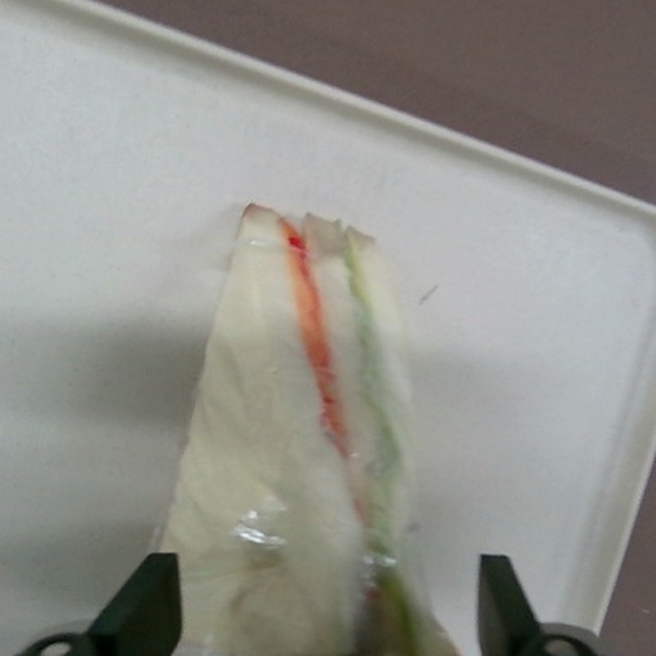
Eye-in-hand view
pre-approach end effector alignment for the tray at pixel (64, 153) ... 3in left, 4in up
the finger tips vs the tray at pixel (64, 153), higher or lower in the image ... lower
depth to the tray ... 7in
